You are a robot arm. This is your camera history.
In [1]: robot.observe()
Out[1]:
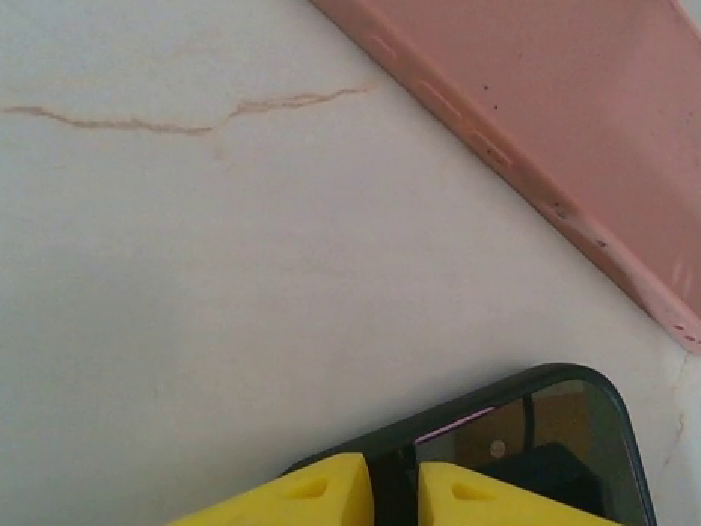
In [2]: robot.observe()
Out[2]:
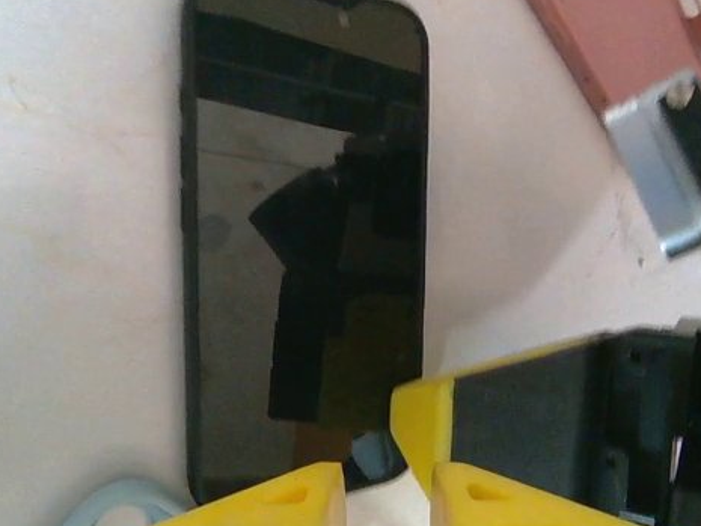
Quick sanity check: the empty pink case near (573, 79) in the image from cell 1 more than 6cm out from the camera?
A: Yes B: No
A
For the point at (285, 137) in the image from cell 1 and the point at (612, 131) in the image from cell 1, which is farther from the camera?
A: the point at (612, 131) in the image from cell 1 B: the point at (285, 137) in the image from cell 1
A
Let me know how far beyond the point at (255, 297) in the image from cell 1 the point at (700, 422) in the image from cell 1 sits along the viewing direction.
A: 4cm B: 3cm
A
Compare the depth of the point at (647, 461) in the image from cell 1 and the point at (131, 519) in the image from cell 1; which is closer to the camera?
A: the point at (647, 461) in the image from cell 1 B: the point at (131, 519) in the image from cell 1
B
